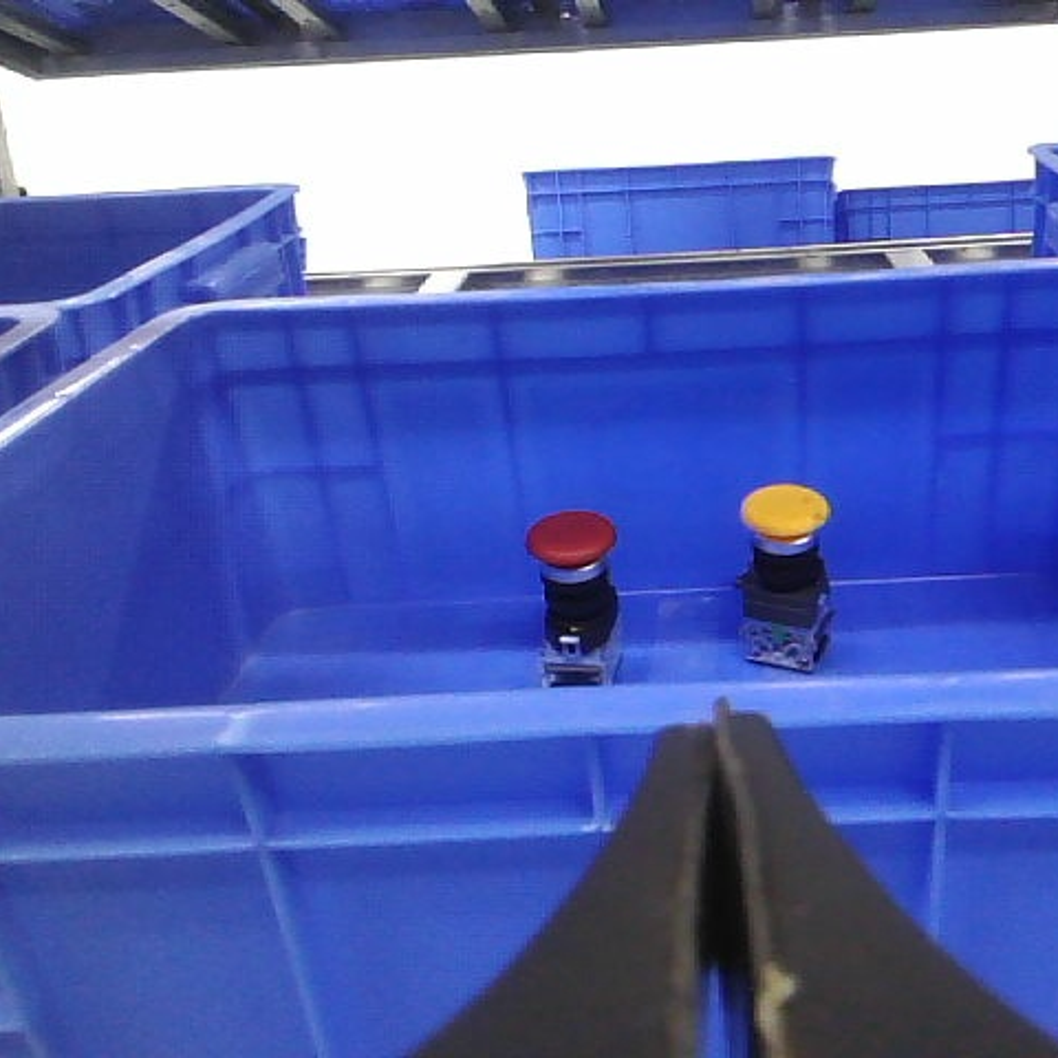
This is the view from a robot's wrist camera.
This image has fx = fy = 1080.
Question: open gripper how much for the red button seen at (574, 545)? Tell me briefly.
Answer: Close to 38 millimeters.

Question: Distance of the yellow button seen at (787, 514) relative to the red button seen at (574, 545)? Tell me briefly.
Answer: Roughly 92 millimeters in a straight line.

